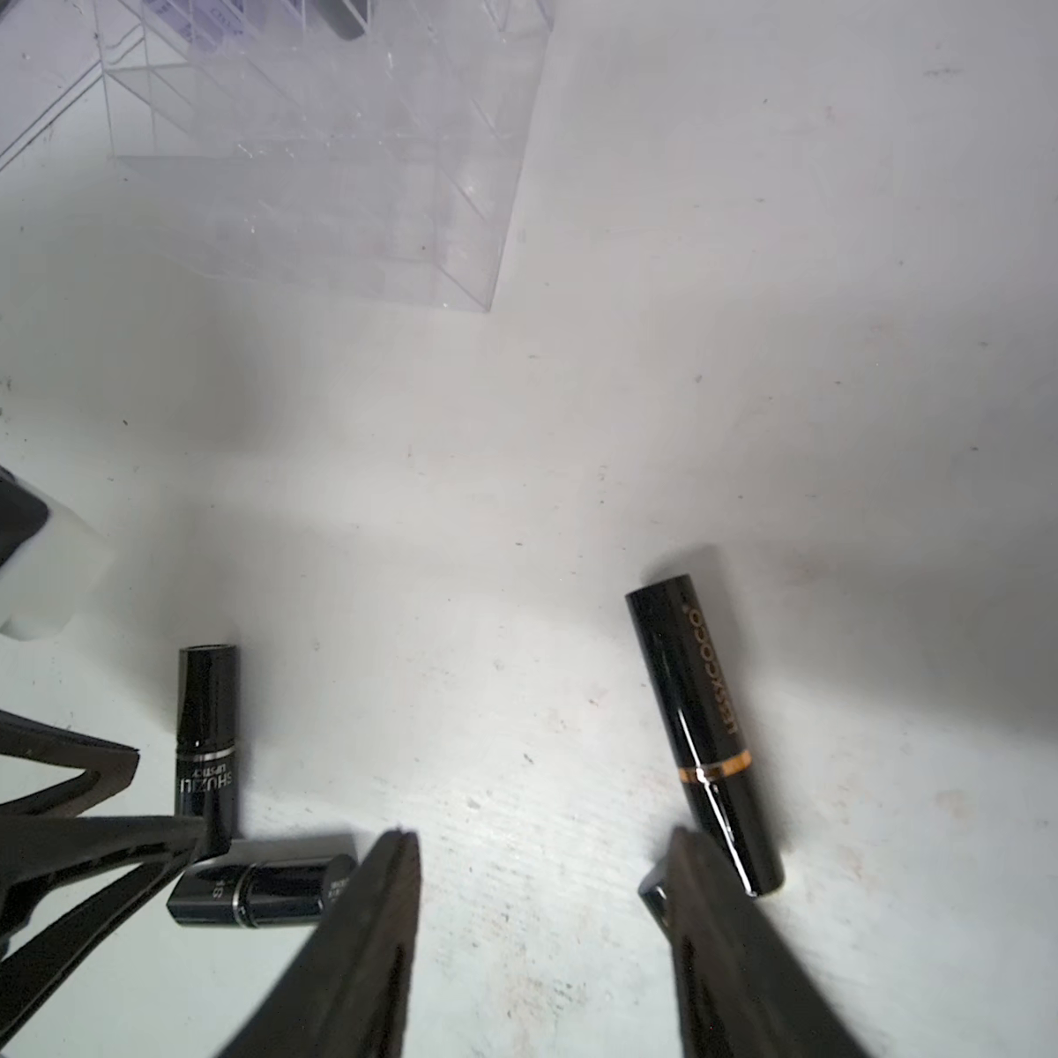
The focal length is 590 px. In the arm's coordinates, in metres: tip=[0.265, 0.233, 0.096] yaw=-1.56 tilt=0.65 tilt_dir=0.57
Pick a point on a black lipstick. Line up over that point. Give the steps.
Black lipstick: pixel (699, 714)
Spot straight below the gripper: (648, 726)
Gap right in the image ≈ 0.017 m
Gap up in the image ≈ 0.009 m
Image right, in the arm's axes = (cos(yaw), sin(yaw)) = (cos(-1.56), sin(-1.56)) = (0.011, -1.000)
Image up, in the arm's axes = (-sin(yaw), cos(yaw)) = (1.000, 0.011)
Move = gap right * image right + gap up * image up = 0.017 * (0.011, -1.000) + 0.009 * (1.000, 0.011) = (0.009, -0.017) m
Target = tip + move = (0.265, 0.233) + (0.009, -0.017) = (0.274, 0.216) m
Length of the move = sqrt(0.009^2 + (-0.017)^2) = 0.019 m
Lined up already (within 0.02 m)? 0.019 < 0.02, so yes
